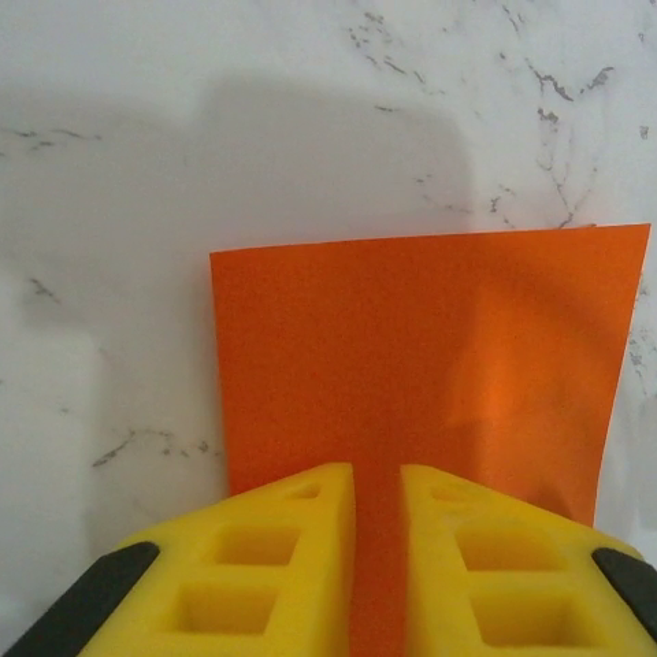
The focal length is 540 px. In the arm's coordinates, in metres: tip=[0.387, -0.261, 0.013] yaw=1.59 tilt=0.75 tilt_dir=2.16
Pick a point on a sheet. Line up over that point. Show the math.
Sheet: at (427, 344)
Spot straight below the gripper: (370, 489)
Error right in the image ≈ 0.012 m
Error up in the image ≈ 0.026 m
Image right, in the arm's axes = (cos(yaw), sin(yaw)) = (cos(1.59), sin(1.59)) = (-0.019, 1.000)
Image up, in the arm's axes = (-sin(yaw), cos(yaw)) = (-1.000, -0.019)
Move = error right · image right + error up · image up = 0.012 · (-0.019, 1.000) + 0.026 · (-1.000, -0.019) = (-0.026, 0.012) m
Goal = tip + move = (0.387, -0.261) + (-0.026, 0.012) = (0.361, -0.249) m
Length of the move = √((-0.026)² + 0.012²) = 0.029 m
Lined up to begin with (within 0.02 m)? 0.029 ≥ 0.02, so no
